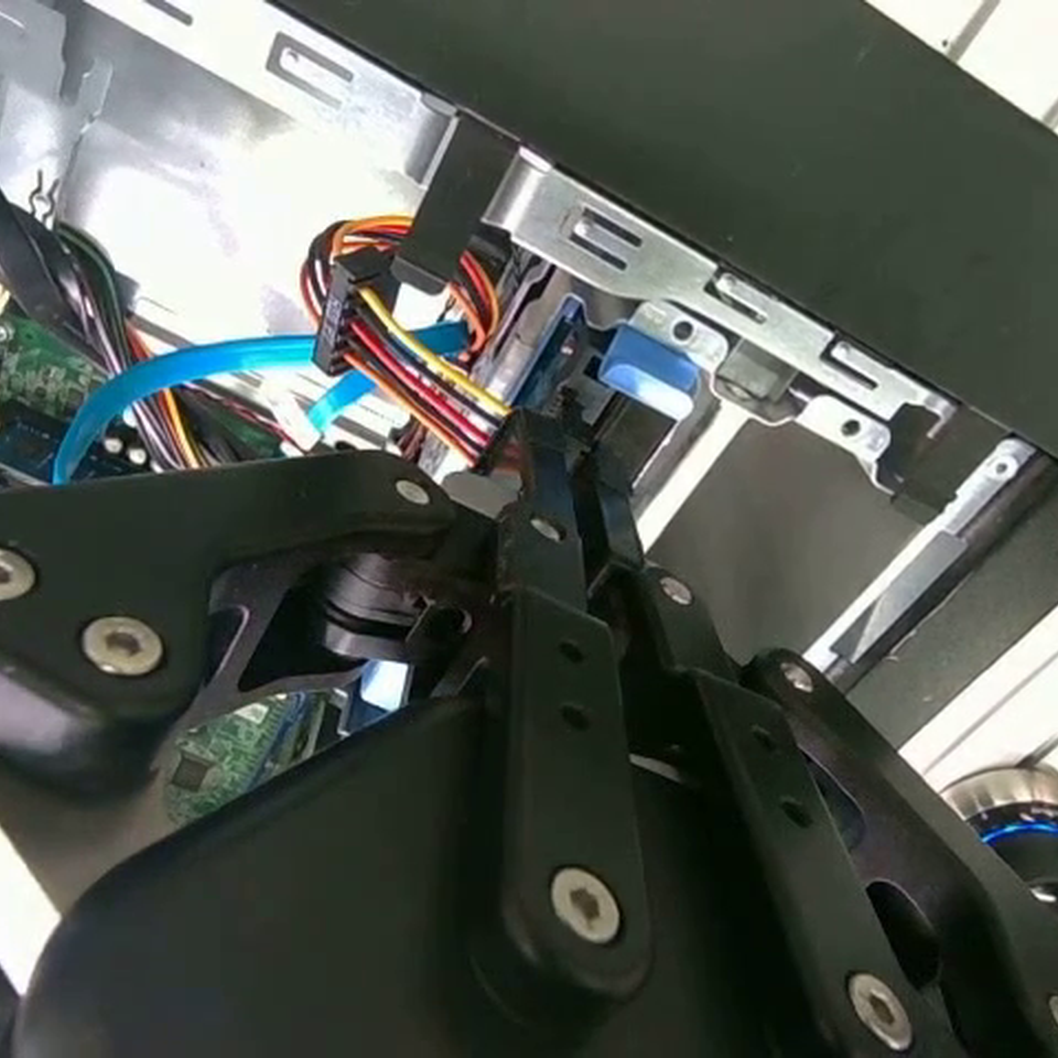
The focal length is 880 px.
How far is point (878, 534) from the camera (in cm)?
17.3
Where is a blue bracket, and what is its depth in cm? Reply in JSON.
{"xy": [646, 375], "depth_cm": 14.9}
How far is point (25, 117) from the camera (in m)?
0.227
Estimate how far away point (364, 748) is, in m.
0.076
